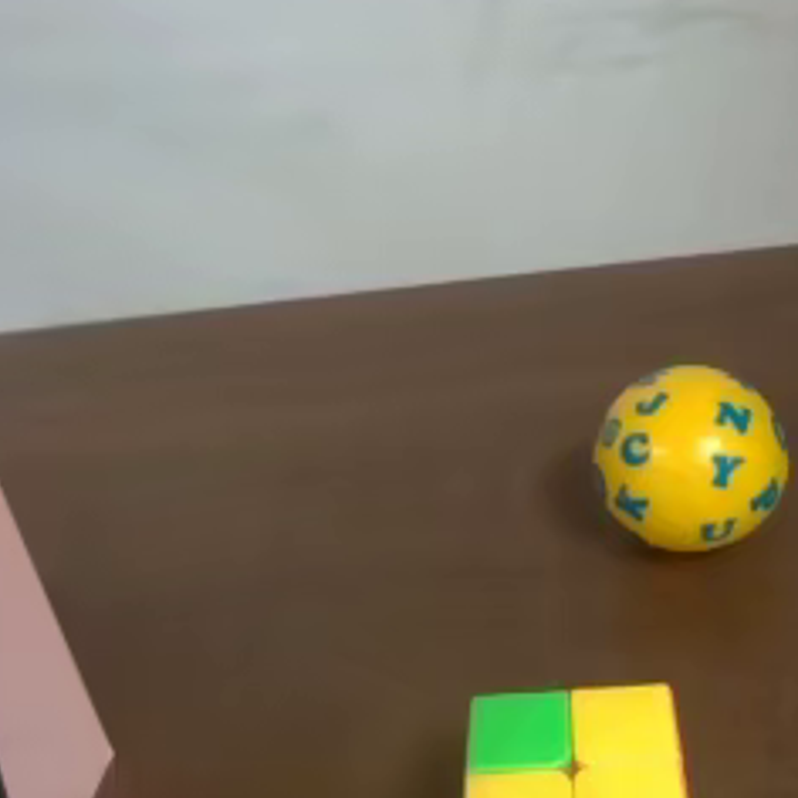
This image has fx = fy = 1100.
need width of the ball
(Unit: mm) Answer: around 63 millimeters
